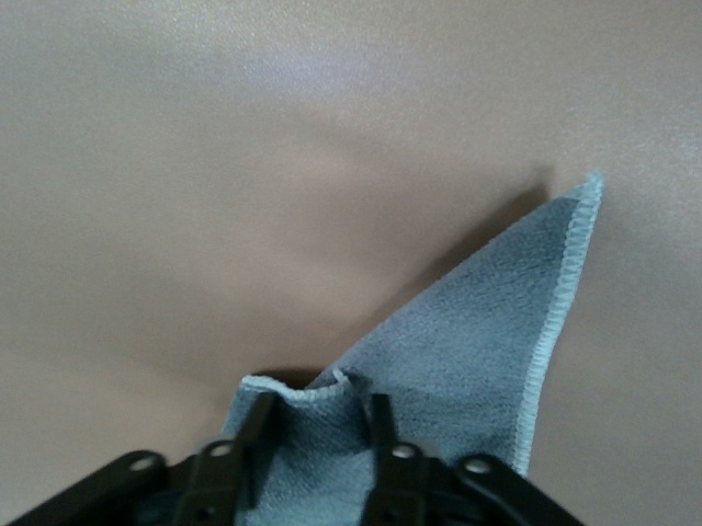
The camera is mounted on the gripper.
**What's the z-distance of the point at column 344, row 206 from the camera? (in inches) Reply in plain English.**
Its depth is about 6.0 inches.

**I want the one farther from the camera, the point at column 200, row 495 or the towel located at column 483, row 329. Reply in plain English.**
the towel located at column 483, row 329

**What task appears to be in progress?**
The gripper appears to be grasping or handling a piece of cloth on a smooth surface.

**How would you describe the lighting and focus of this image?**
Dim lighting with slightly soft focus.

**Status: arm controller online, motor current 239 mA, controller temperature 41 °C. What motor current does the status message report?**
The reported motor current is 239 mA.

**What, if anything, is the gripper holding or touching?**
A blue cloth.

